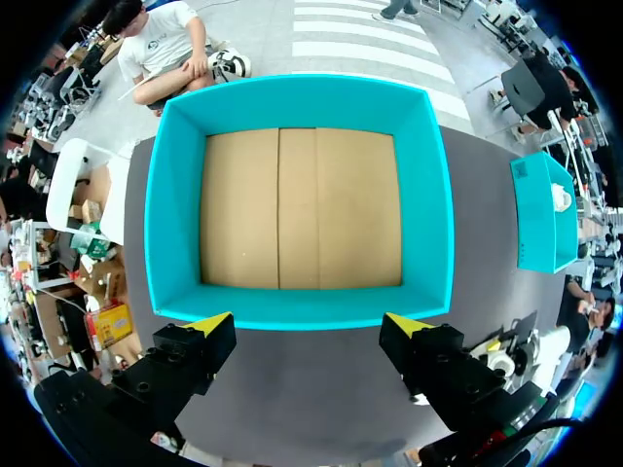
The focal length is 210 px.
Ranking the shoebox @ (292,309) and point (287,410) by distance from the camera, which comes out farther?
=> point (287,410)
Is point (327,408) at less than 6.5in from the camera? Answer yes or no.
=> No.
what is distance of point (473,221) to the camera
(Unit: inches) Digits only.
=> 13.4
Figure out whether point (303,90) or point (208,133) is nearer the camera.
=> point (303,90)
